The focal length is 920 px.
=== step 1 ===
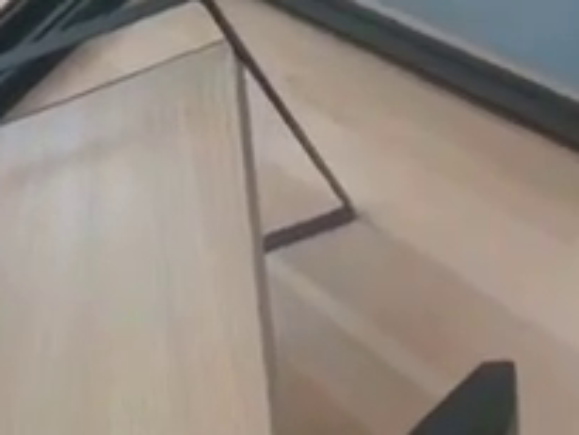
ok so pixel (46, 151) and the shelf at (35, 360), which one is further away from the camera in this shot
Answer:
pixel (46, 151)
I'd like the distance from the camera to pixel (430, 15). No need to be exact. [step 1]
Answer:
185 cm
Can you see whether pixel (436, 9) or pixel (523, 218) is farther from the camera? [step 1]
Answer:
pixel (436, 9)
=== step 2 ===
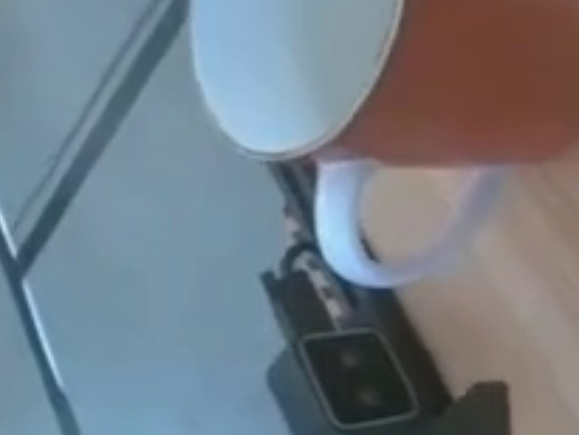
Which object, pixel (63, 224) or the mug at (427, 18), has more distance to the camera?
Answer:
pixel (63, 224)
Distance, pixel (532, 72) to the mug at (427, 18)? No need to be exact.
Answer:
6 cm
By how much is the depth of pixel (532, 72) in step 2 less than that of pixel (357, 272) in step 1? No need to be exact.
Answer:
24 cm
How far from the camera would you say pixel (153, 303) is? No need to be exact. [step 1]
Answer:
38 cm
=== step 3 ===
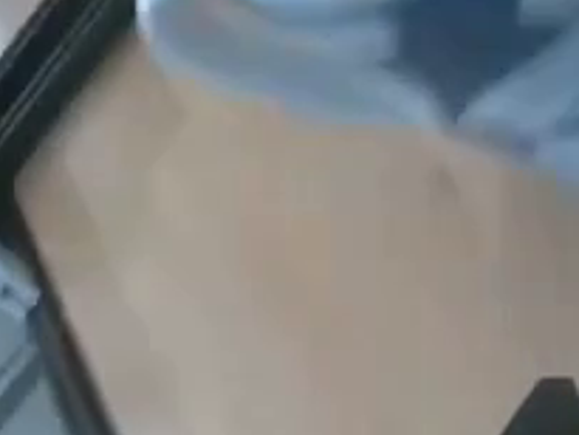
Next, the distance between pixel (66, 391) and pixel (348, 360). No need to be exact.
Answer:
22 cm
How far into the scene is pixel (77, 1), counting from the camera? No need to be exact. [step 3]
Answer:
68 cm
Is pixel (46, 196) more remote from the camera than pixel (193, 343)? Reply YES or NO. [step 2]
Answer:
YES
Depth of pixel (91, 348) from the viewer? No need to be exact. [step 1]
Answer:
38 cm
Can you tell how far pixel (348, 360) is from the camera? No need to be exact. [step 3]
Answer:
43 cm
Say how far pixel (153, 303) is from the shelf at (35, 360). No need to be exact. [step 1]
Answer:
5 cm
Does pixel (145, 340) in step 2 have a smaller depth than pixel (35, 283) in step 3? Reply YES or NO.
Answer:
NO
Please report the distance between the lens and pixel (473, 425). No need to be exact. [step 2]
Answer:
9 cm
